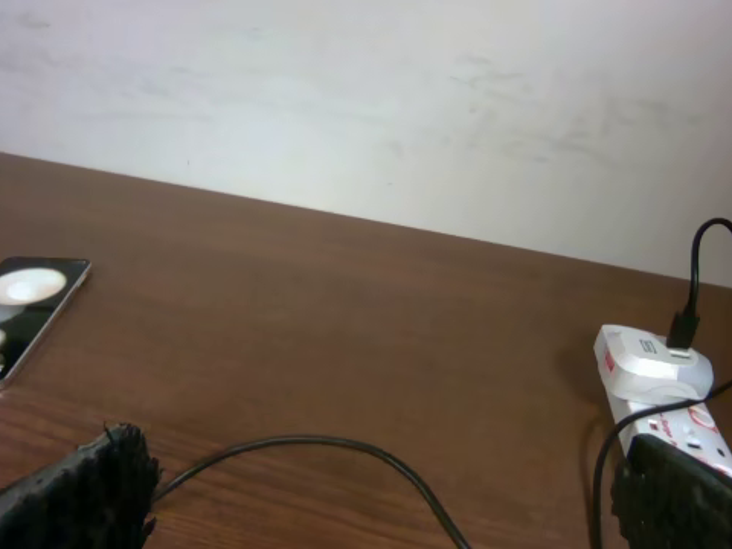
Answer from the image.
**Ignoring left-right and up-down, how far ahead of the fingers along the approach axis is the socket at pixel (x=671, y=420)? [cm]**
19.2 centimeters.

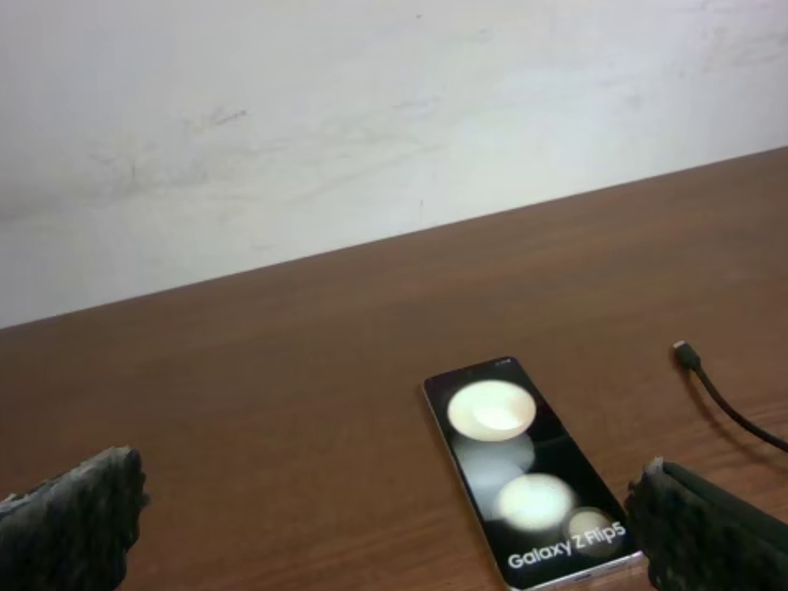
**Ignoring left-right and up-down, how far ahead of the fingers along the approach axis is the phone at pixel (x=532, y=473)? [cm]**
15.5 centimeters.

